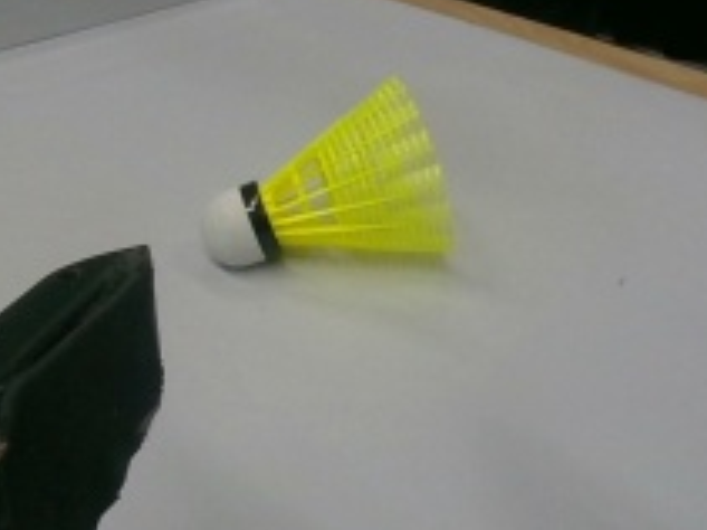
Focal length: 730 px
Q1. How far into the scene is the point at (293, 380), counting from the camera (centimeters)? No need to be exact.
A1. The camera is 22 cm from the point at (293, 380).

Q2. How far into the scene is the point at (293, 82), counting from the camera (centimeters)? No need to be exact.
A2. The camera is 38 cm from the point at (293, 82).

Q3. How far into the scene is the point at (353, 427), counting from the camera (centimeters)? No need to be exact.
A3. The camera is 20 cm from the point at (353, 427).

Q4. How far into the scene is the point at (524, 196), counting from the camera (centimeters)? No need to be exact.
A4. The camera is 30 cm from the point at (524, 196).

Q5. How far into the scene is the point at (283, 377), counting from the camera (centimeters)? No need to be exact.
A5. The camera is 22 cm from the point at (283, 377).

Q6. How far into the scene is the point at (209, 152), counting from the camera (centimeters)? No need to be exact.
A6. The camera is 32 cm from the point at (209, 152).

